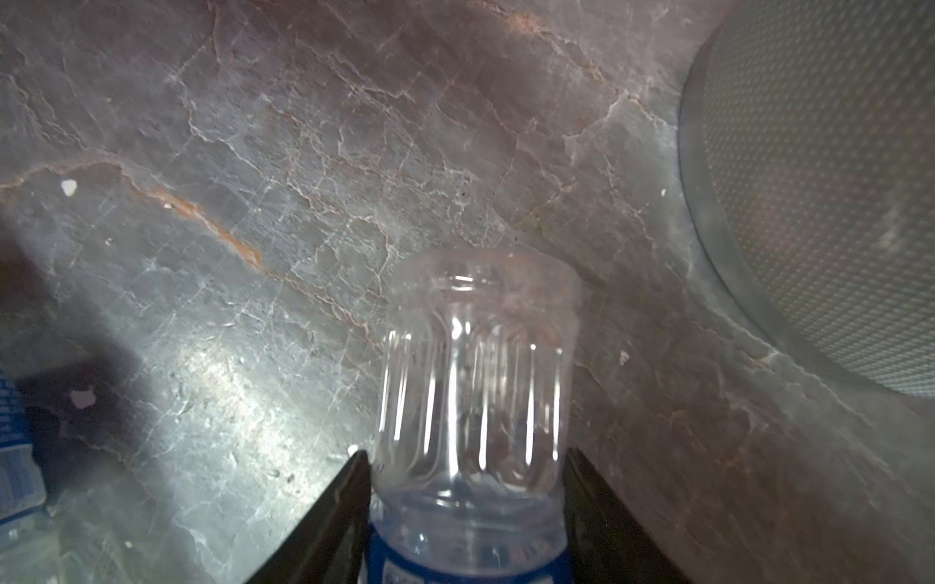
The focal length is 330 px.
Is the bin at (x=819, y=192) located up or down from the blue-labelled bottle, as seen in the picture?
up
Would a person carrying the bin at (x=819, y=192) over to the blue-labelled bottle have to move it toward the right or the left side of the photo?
left
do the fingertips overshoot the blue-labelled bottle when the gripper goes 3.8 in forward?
yes
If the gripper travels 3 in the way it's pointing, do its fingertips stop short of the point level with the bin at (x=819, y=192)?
no
